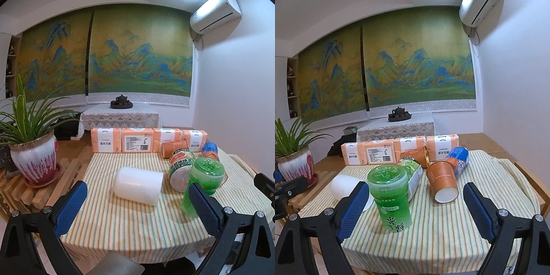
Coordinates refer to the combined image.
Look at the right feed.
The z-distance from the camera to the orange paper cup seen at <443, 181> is 0.275 metres.
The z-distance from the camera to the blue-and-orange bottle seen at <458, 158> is 0.362 metres.
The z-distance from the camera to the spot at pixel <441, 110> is 1.771 metres.
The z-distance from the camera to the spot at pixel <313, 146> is 2.139 metres.
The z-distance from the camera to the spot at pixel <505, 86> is 1.029 metres.
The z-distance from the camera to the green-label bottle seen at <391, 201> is 0.193 metres.
